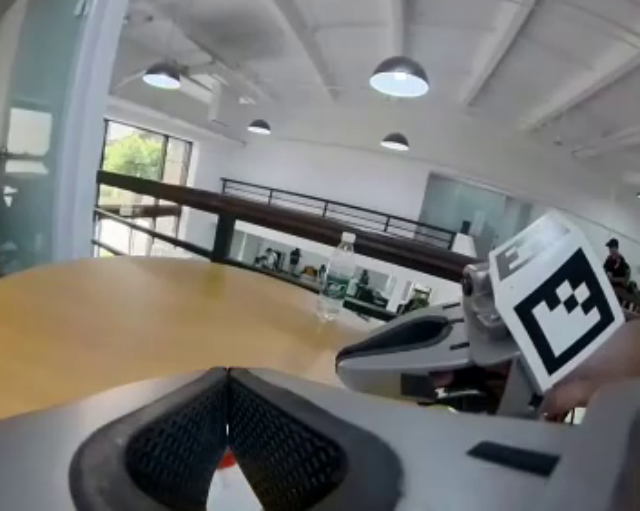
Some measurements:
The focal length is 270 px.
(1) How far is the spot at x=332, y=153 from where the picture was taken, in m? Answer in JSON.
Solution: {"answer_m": 6.239}
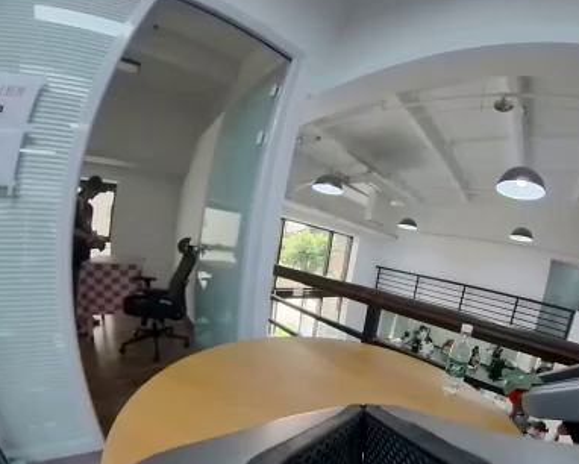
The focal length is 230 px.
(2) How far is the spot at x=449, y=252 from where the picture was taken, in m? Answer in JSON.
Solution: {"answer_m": 5.233}
